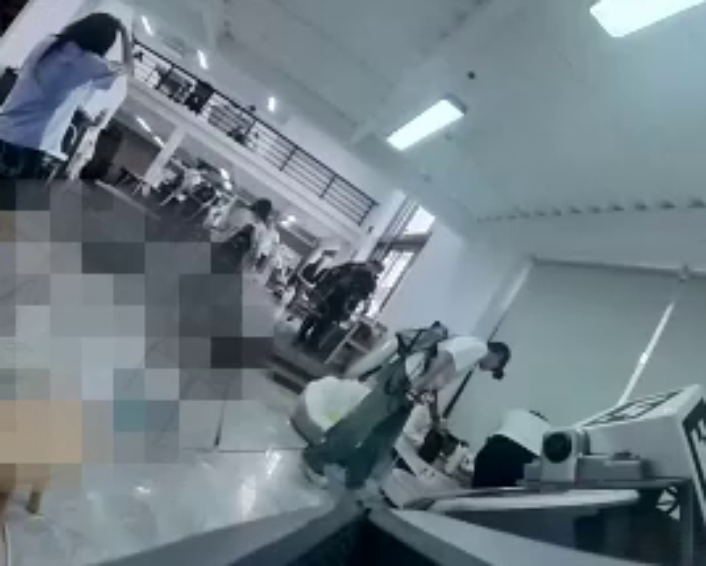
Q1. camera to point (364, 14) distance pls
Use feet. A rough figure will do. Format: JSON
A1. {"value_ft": 9}

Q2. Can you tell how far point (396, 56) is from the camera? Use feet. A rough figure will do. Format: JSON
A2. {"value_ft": 10}

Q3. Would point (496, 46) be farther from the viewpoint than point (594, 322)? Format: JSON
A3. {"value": false}

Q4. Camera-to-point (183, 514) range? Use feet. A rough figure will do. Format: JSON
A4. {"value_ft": 5}

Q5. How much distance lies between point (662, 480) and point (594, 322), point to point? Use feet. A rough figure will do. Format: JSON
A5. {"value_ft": 11}

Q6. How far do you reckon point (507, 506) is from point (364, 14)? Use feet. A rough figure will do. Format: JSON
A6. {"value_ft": 11}

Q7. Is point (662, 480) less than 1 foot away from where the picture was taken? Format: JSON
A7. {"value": true}

